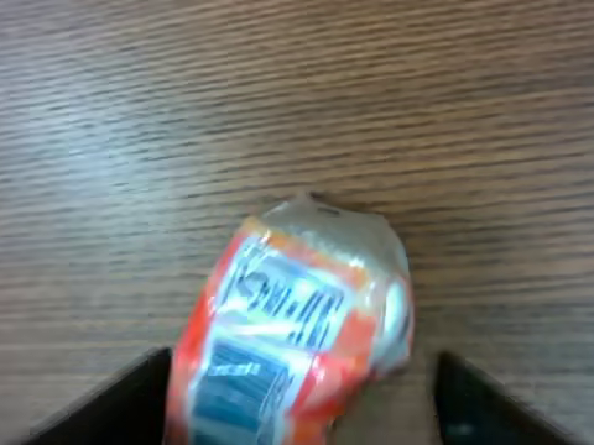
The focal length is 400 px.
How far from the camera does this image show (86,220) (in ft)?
0.400

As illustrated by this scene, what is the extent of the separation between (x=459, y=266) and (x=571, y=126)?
0.141 feet

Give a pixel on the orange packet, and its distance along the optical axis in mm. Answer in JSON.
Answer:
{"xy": [300, 317], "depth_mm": 58}

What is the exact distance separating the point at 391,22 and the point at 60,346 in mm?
138

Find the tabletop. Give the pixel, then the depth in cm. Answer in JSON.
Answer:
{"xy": [530, 113], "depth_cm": 9.6}

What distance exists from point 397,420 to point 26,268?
122 millimetres

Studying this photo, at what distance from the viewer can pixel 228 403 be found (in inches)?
2.45

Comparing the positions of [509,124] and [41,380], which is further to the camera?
[41,380]

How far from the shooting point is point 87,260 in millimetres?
123

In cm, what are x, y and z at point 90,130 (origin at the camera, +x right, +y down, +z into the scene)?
(-6.1, -2.7, 11.8)

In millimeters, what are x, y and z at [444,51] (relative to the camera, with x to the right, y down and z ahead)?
(37, -43, 98)

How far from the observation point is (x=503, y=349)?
10.4 centimetres

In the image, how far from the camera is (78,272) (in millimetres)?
125

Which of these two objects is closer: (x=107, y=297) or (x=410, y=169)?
(x=410, y=169)

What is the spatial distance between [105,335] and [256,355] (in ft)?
0.282

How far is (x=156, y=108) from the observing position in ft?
0.374

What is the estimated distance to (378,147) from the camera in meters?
0.104

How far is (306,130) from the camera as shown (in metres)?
0.107
